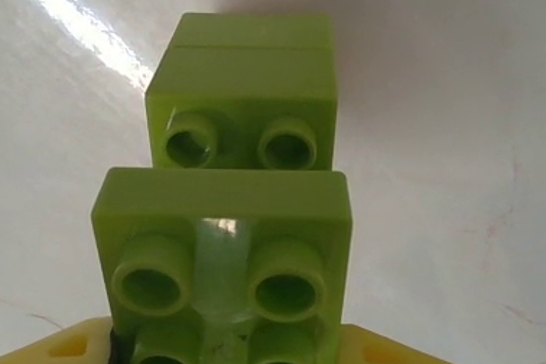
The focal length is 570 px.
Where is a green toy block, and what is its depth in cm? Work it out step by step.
Location: (224, 262)
Edges: (114, 329), (337, 332)
Span in pixels = √((337 − 114)² + (332 − 329)²) = 223 px
Real span ≈ 3.1 cm
Distance from the camera = focal length × real span / span in pixels = 570 × 3.1 / 223 = 7.9 cm
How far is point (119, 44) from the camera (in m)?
0.17
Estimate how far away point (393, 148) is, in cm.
18.1
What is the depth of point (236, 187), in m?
0.07
